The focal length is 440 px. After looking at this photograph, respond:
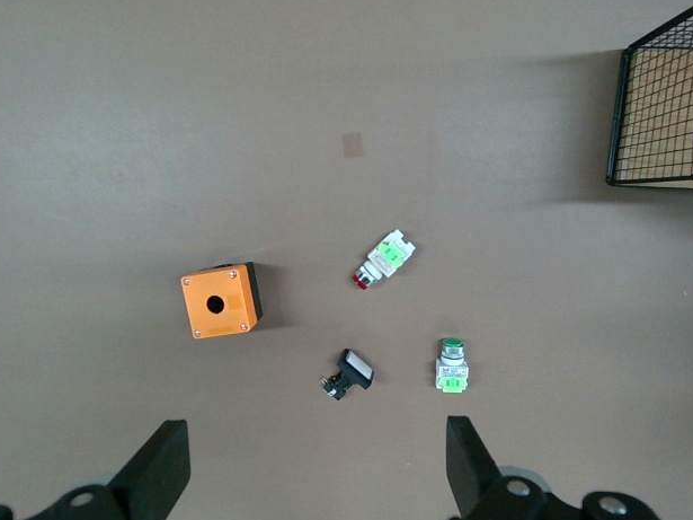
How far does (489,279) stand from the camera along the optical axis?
55.5cm

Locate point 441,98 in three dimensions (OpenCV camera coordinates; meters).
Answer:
(0.114, -0.194, 0.524)

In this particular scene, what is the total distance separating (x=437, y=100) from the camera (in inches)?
20.67

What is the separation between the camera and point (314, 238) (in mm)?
561

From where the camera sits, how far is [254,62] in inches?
20.92

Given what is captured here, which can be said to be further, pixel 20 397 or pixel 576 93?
pixel 20 397

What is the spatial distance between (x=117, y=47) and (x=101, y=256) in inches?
10.44

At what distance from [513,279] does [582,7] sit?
1.068 feet

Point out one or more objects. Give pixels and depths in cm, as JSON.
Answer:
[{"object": "small black-and-white switch", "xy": [352, 372], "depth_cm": 55.2}, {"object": "green-capped button", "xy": [452, 368], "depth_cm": 54.8}, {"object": "red button", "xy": [383, 257], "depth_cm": 53.2}, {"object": "orange box", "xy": [220, 301], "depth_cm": 52.8}]

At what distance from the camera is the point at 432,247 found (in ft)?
1.81

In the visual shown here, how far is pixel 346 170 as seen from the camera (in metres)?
0.55

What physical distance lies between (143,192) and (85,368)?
0.868 ft

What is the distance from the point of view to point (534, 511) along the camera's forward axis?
0.312ft

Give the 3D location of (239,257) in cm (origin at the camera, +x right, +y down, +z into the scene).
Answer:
(-14.0, -0.3, 57.1)

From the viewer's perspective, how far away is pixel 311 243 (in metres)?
0.56

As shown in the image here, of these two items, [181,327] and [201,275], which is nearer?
[201,275]

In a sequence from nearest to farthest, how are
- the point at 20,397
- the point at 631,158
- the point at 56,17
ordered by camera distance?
1. the point at 631,158
2. the point at 56,17
3. the point at 20,397

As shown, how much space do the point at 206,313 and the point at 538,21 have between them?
0.52 m
